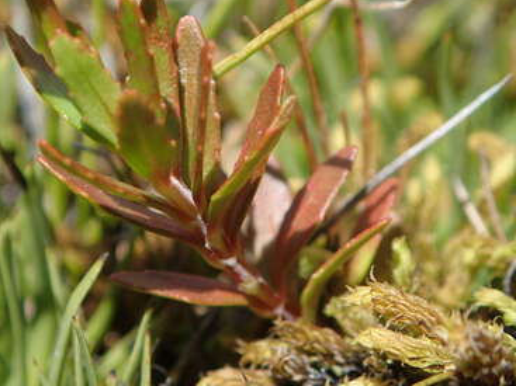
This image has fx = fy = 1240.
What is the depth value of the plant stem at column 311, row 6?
About 81 millimetres.
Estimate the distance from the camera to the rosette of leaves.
About 77 millimetres.
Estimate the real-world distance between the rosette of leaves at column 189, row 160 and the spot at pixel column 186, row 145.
About 1 millimetre.
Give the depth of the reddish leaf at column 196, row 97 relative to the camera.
About 77 millimetres.
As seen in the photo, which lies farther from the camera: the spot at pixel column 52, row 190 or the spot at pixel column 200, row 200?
The spot at pixel column 52, row 190.
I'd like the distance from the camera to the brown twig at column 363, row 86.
About 93 millimetres.
